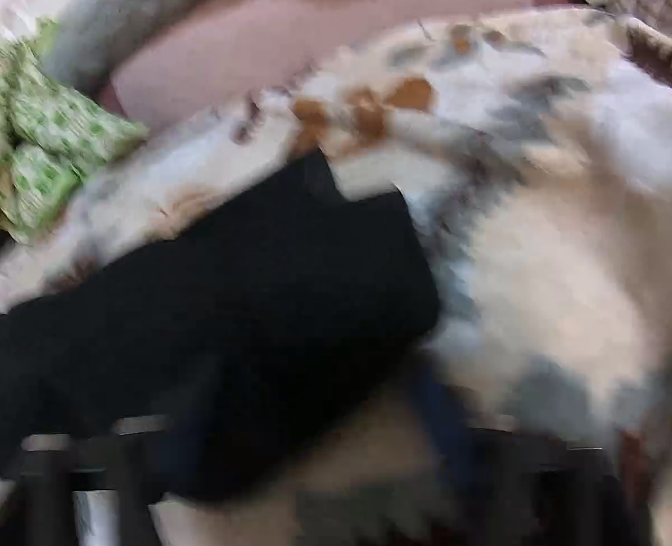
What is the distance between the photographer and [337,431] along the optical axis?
0.11 meters

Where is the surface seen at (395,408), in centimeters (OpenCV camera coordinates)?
(2.0, 4.6, 11.1)

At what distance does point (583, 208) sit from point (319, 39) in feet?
1.24

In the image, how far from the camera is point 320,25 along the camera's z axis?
13.74 inches

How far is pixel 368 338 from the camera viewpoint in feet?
0.37

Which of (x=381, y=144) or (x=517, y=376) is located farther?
(x=381, y=144)

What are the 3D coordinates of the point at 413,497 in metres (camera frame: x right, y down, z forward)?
(0.025, 0.069, 0.089)

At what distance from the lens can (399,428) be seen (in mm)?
105

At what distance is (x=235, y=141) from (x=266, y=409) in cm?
25.2

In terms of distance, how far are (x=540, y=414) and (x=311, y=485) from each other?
0.08m

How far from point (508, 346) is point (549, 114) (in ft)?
0.34

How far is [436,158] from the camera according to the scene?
0.18 m

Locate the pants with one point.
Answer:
[214,305]

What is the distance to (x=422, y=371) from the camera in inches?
4.26

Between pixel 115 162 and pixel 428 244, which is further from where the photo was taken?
pixel 115 162

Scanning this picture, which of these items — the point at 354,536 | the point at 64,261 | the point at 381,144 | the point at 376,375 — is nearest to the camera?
the point at 354,536

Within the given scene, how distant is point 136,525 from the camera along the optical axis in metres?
0.04

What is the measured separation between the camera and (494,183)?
150 millimetres
